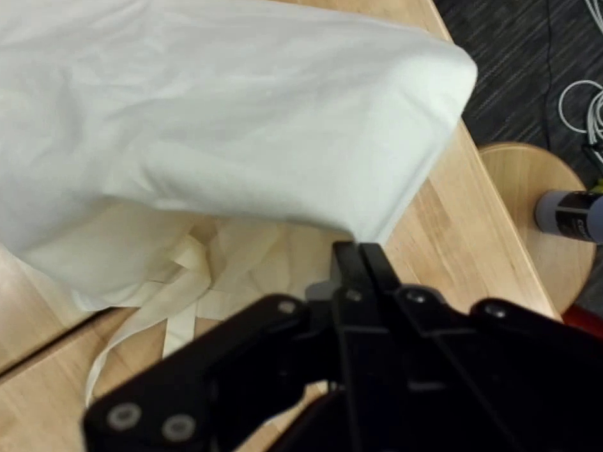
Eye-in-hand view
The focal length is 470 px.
<question>Does the camera see the point at [471, 188] at a greater distance than the point at [593, 295]?</question>
<answer>Nope</answer>
<question>Given the point at [267, 178] and the point at [55, 288], return the one closer to the camera.</question>
<answer>The point at [267, 178]</answer>
<question>does the camera sit more than 0.21 m from the point at [45, 353]</question>
<answer>Yep</answer>
<question>Distance of the point at [55, 288] relative to the point at [593, 295]? No need to be exact.</question>
<answer>~1.43 m</answer>
<question>i need the depth for the point at [535, 281]
No need to be exact.</question>
<answer>~0.41 m</answer>
<question>Judge whether the point at [460, 214] lies more than 0.6 m away from the camera.</question>
<answer>Nope</answer>
<question>Estimate the real-world distance between the point at [460, 214] and the point at [535, 281]. No need to be exact.</question>
<answer>~0.09 m</answer>
